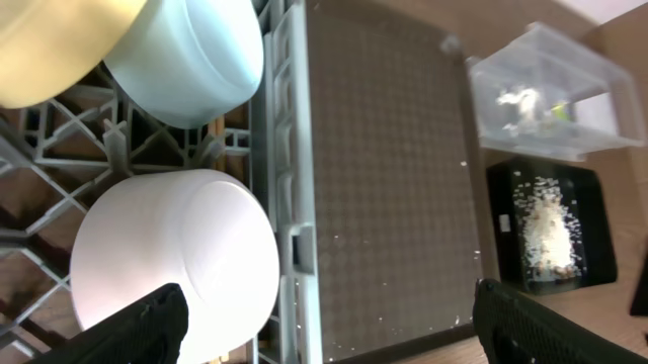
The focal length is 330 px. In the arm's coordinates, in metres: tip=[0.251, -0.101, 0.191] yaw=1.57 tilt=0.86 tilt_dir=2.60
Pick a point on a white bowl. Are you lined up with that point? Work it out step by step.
White bowl: at (182, 264)
Where the gripper would land if lowered straight down: (235, 282)
Offset right in the picture ≈ -0.028 m
Offset up in the picture ≈ 0.009 m
Picture right, in the arm's axes = (cos(yaw), sin(yaw)) = (cos(1.57), sin(1.57)) = (0.001, 1.000)
Picture up, in the arm's axes = (-sin(yaw), cos(yaw)) = (-1.000, 0.001)
Move = offset right × picture right + offset up × picture up = -0.028 × (0.001, 1.000) + 0.009 × (-1.000, 0.001) = (-0.009, -0.028) m
Goal = tip + move = (0.251, -0.101) + (-0.009, -0.028) = (0.242, -0.129) m
Length of the move = √((-0.009)² + (-0.028)²) = 0.029 m
Lined up (within 0.02 m)? 0.029 ≥ 0.02, so no
